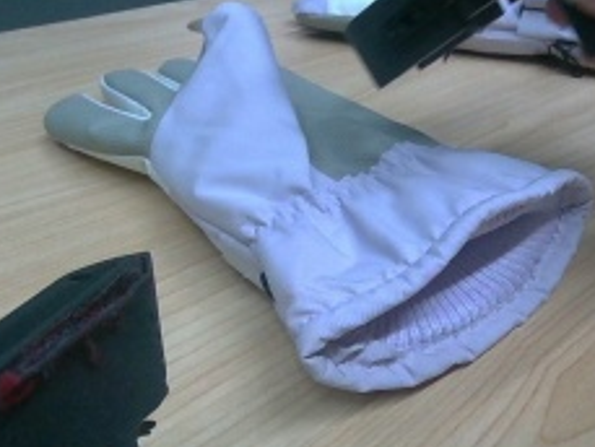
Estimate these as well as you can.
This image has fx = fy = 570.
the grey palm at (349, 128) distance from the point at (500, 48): 19.5 centimeters
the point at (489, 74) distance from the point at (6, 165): 27.2 centimeters
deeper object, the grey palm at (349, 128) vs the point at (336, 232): The grey palm at (349, 128)
